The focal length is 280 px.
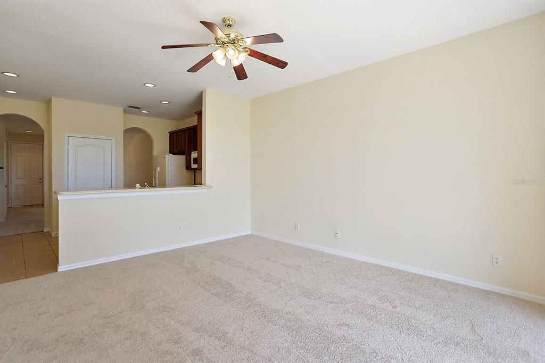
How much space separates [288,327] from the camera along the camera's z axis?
217cm

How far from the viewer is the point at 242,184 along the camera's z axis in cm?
539

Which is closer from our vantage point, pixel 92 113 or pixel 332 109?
pixel 332 109

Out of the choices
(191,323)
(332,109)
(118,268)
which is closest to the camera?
(191,323)

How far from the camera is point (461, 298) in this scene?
8.67ft

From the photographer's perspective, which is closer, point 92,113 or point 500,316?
point 500,316

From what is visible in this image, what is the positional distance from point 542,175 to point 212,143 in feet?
14.1

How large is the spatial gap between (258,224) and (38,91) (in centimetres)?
447

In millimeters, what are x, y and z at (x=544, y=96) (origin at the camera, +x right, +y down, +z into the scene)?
(2472, -777, 2529)

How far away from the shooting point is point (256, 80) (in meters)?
4.30

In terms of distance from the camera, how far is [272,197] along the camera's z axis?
507cm

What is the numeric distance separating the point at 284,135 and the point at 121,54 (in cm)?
263

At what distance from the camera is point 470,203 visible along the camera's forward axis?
9.67 ft

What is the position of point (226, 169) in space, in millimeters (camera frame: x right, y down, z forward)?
(-847, -220, 5113)

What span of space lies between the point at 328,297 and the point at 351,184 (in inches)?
69.1

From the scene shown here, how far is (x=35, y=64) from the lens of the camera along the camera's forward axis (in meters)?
3.60

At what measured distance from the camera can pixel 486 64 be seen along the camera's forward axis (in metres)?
2.83

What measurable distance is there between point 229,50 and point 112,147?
4559 mm

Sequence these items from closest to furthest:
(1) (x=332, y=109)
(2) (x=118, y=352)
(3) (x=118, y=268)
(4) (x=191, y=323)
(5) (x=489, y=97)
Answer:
(2) (x=118, y=352), (4) (x=191, y=323), (5) (x=489, y=97), (3) (x=118, y=268), (1) (x=332, y=109)

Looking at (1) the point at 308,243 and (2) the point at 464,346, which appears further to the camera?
(1) the point at 308,243

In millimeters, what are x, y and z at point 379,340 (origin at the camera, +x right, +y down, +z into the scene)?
(767, 1142, 1998)

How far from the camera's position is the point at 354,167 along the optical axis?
3900mm

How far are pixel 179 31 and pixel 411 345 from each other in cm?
338
